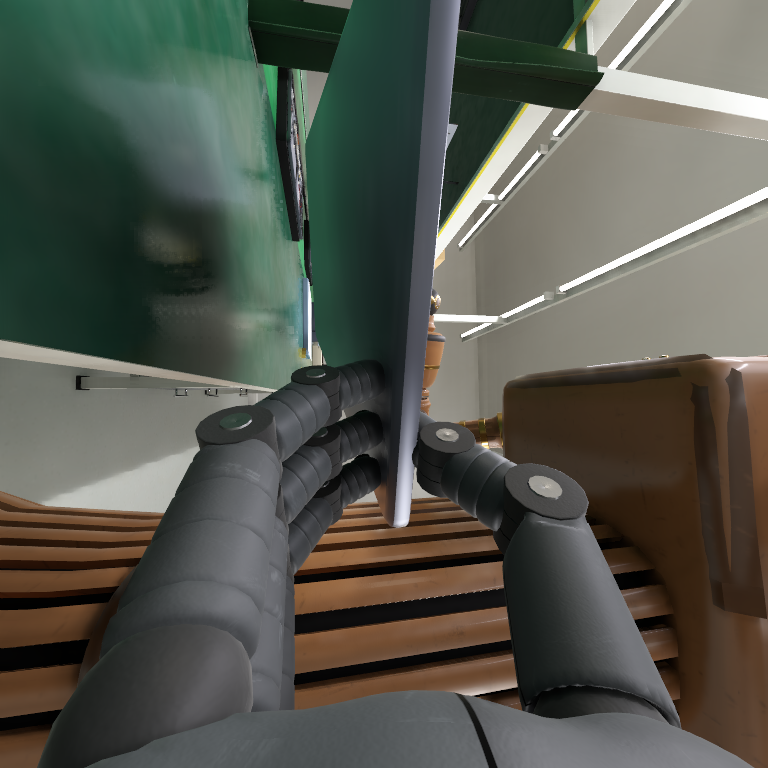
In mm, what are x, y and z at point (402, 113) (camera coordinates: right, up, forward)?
(5, 69, 80)

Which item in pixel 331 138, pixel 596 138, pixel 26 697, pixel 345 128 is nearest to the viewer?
pixel 345 128

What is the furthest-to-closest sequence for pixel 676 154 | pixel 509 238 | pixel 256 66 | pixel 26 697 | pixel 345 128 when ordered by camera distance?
pixel 509 238, pixel 676 154, pixel 256 66, pixel 26 697, pixel 345 128

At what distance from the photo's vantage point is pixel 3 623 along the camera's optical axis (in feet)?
0.697

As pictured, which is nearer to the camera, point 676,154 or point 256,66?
point 256,66

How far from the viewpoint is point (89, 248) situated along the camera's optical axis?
0.130 metres

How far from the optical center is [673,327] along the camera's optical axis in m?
1.713

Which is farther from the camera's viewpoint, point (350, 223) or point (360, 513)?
point (360, 513)

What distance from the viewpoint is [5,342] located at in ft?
0.349

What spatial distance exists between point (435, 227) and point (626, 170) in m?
2.737

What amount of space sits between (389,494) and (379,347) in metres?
0.059

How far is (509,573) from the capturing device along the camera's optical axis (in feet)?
0.238

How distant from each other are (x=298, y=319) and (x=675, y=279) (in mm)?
1990

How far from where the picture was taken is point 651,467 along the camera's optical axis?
0.299 metres

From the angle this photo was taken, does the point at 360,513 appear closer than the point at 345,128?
No

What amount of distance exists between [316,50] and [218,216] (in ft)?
1.098

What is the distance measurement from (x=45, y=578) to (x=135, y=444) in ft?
4.814

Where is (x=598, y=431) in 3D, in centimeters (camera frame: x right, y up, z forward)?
(24.2, -5.4, 35.7)

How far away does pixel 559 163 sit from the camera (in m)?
2.543

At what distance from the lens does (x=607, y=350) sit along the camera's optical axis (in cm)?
211.9

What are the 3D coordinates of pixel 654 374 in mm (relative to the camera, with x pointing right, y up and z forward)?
(255, 9, 298)

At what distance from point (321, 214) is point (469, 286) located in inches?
159.46

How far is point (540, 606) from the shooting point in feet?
0.200
